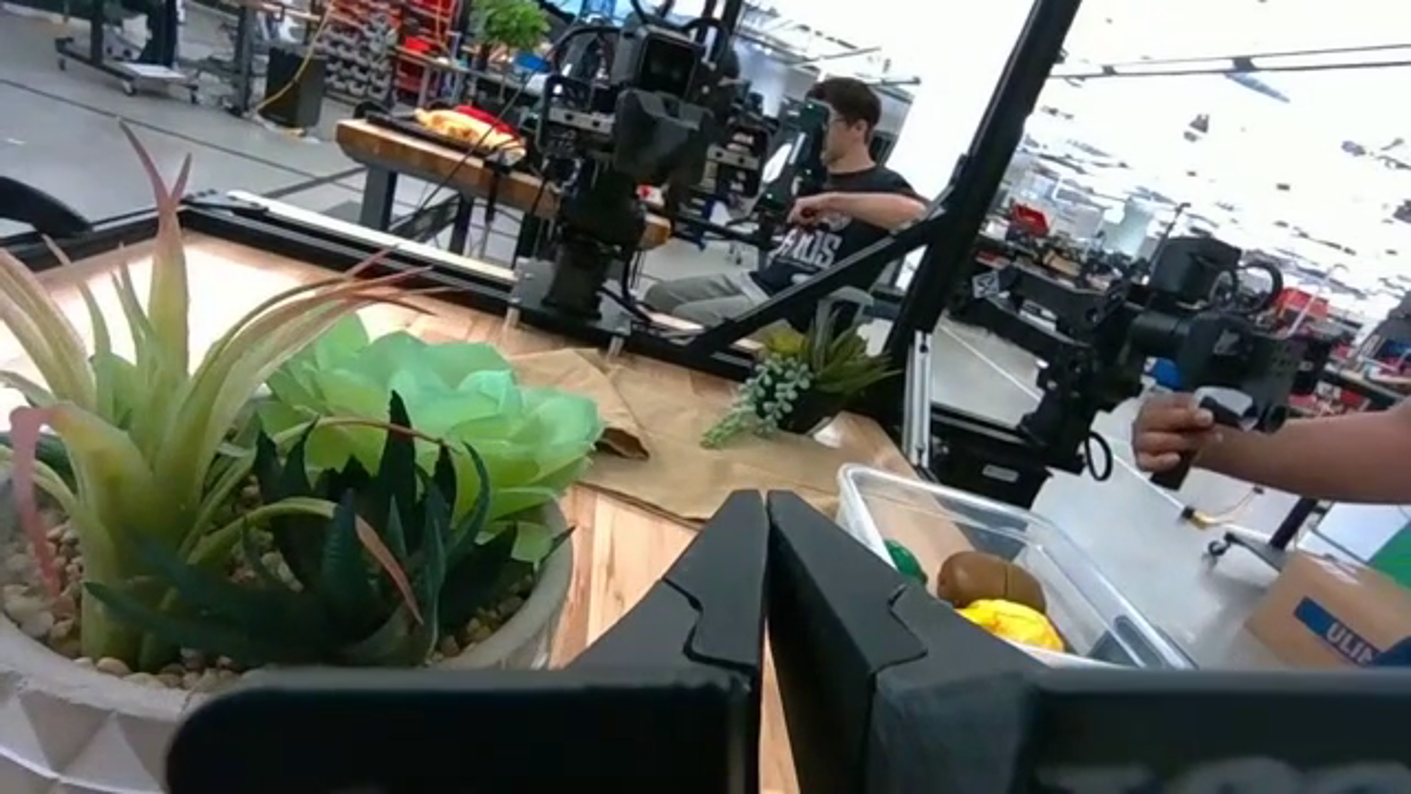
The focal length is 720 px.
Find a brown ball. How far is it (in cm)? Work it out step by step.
Pixel: (977, 576)
Opposite edges: (938, 578), (1039, 583)
Size in the image = √((1039 - 938)² + (583 - 578)²) = 101 px
True size ≈ 6.2 cm
Depth = focal length × true size / size in the image = 720 × 6.2 / 101 = 44.2 cm
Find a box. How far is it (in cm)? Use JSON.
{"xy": [1330, 618], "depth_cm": 260.7}
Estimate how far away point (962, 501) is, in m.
0.49
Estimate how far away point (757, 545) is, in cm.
8.5
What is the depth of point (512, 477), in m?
0.16
